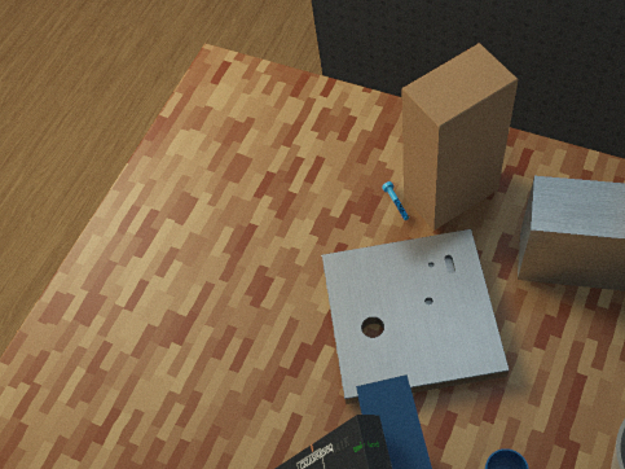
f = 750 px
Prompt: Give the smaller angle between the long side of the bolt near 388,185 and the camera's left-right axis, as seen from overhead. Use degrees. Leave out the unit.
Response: 67

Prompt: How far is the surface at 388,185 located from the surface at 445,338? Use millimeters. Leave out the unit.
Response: 174

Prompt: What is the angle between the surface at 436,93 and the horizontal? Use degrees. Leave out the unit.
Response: 0

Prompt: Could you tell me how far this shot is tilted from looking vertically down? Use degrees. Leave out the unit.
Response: 32

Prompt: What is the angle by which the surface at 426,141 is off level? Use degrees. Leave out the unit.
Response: 90

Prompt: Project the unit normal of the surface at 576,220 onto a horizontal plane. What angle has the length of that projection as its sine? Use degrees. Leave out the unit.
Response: 0

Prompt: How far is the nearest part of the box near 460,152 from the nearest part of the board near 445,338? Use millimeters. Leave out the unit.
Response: 14

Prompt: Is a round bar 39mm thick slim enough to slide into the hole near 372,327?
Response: No

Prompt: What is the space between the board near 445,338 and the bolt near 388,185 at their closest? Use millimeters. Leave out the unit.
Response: 29

